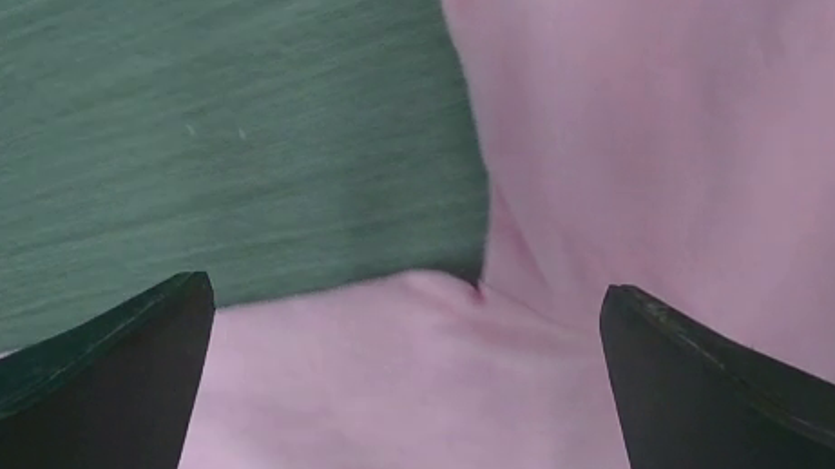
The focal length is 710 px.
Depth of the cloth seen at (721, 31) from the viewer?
Approx. 7.1 inches.
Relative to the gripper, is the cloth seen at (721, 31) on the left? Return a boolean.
False
